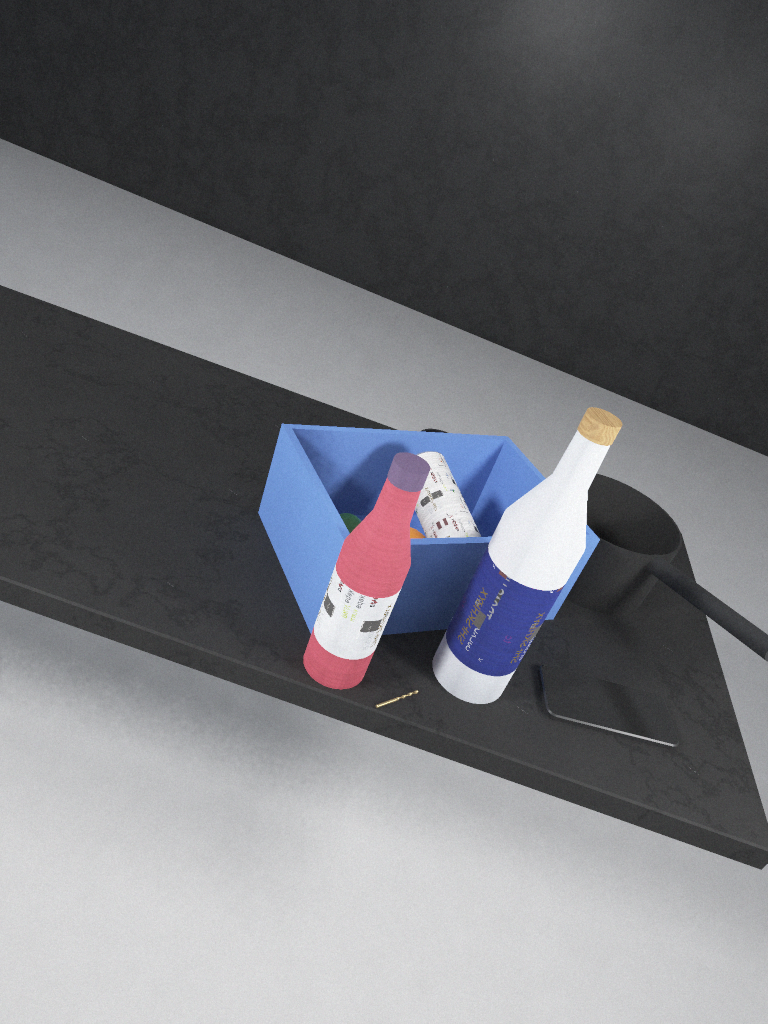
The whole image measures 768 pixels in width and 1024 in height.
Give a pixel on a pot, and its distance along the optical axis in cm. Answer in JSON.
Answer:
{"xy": [635, 573], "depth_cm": 88.5}

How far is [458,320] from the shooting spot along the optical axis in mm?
4008

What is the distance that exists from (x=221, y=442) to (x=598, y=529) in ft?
1.693

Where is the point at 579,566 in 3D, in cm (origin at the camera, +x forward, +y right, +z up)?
(83.4, 21.3, -5.9)

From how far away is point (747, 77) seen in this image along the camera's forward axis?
317.9cm

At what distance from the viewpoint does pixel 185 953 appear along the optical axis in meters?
1.219

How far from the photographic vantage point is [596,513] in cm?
103.3

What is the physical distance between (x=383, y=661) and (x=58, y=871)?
2.850ft

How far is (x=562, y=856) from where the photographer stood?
1.582m

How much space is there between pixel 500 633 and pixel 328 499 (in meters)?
0.201

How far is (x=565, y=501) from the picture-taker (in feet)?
2.050

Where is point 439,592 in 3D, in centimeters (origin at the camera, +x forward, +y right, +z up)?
(76.5, 5.6, -8.1)

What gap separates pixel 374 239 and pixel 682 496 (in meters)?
2.003

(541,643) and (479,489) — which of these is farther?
(479,489)

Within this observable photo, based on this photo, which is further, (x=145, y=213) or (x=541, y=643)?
(x=145, y=213)

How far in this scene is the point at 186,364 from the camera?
3.629 feet

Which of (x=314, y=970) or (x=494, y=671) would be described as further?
(x=314, y=970)

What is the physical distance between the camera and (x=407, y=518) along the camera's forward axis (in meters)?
0.611
